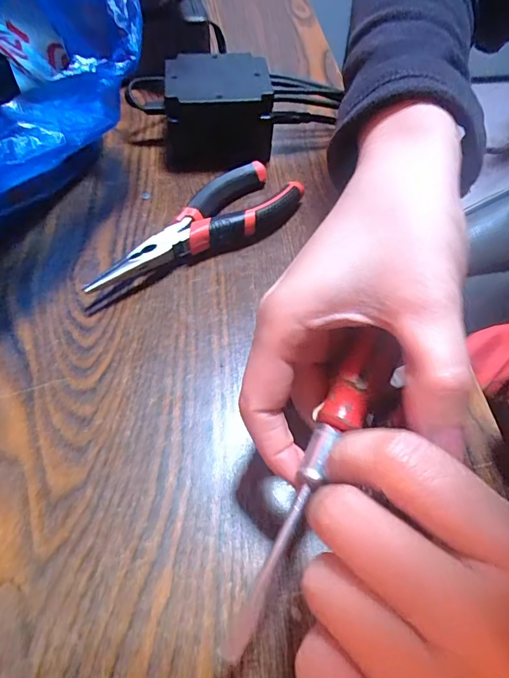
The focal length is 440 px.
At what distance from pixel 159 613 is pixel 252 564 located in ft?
0.131

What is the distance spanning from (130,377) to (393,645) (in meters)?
0.171

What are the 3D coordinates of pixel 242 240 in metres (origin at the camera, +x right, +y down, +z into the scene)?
(-0.008, -0.064, 0.284)

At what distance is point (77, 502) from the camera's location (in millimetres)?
193

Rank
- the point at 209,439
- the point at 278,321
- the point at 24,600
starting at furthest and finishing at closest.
the point at 209,439 > the point at 24,600 > the point at 278,321

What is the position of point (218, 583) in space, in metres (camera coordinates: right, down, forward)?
(-0.015, 0.099, 0.177)

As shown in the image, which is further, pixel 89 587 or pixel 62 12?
pixel 62 12

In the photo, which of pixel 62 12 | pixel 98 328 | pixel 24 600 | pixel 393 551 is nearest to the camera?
pixel 393 551

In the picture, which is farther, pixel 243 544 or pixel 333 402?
pixel 243 544

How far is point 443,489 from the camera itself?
0.346 feet

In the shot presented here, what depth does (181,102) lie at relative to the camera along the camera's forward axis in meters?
0.299

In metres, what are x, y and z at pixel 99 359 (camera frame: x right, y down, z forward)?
(-0.084, 0.011, 0.236)

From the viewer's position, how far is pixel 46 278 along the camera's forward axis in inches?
10.46

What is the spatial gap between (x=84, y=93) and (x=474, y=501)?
0.902ft

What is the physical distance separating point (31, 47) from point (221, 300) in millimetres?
251

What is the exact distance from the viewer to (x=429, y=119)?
0.513ft

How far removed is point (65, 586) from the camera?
0.573 ft

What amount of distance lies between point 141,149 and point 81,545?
285 mm

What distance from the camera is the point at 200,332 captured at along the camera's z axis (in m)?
0.249

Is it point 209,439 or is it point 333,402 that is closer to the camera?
point 333,402

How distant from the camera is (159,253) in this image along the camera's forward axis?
260 millimetres

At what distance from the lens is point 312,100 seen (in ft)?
1.083

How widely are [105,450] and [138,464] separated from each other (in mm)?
18
